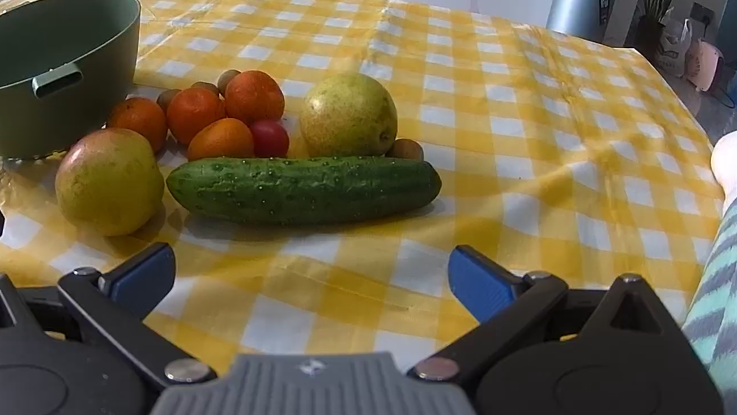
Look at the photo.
### Which direction, right or left, would you tug the green bowl at pixel (37, 77) to get it nearer the middle of the image?
right

### The green bowl at pixel (37, 77) sits toward which compass direction, west or east, if this photo was taken with the camera level and looking north?
west

